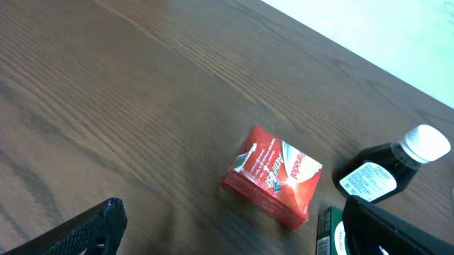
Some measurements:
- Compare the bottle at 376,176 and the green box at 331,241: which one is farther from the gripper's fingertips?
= bottle
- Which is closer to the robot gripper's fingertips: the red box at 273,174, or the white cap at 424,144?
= red box
